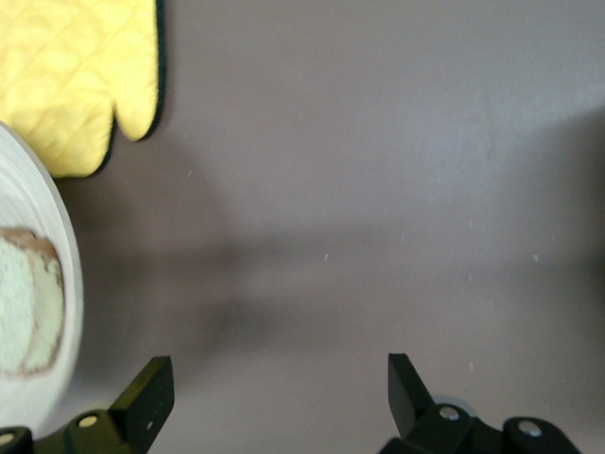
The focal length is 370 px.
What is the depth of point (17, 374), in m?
0.315
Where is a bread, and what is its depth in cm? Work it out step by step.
Location: (29, 298)
Endpoints: (32, 231), (32, 375)
Size in pixels = 375 - 231 = 144 px
Real size ≈ 12.2 cm
Distance from the camera = focal length × real size / size in pixels = 370 × 12.2 / 144 = 31.3 cm
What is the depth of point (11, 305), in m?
0.308
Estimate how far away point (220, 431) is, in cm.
36.4
